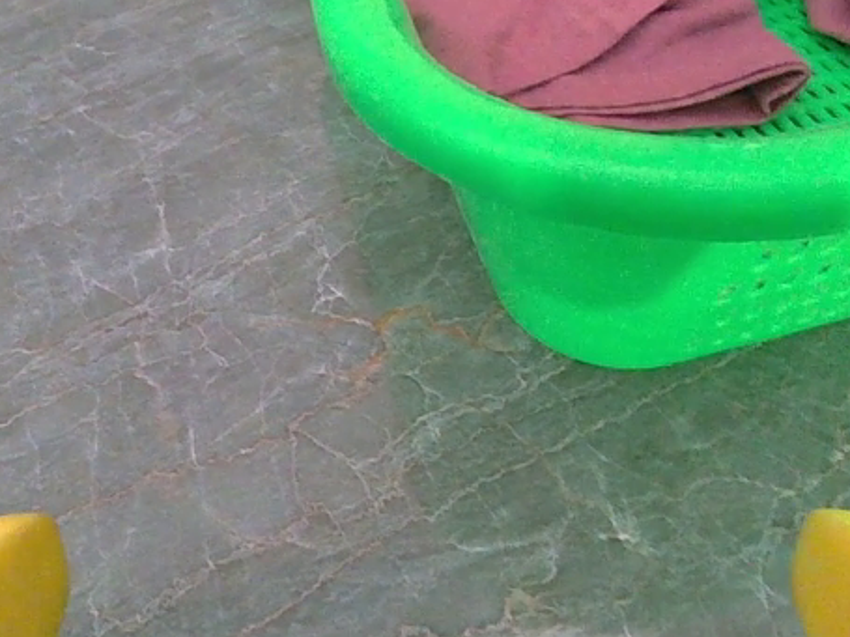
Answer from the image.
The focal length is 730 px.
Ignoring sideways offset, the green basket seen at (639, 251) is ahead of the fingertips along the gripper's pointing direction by 4.8 centimetres.
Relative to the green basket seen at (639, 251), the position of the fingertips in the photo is lower.
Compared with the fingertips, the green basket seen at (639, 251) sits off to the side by 3.7 centimetres right.
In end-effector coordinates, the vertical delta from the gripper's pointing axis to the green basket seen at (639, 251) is 2.0 centimetres up.
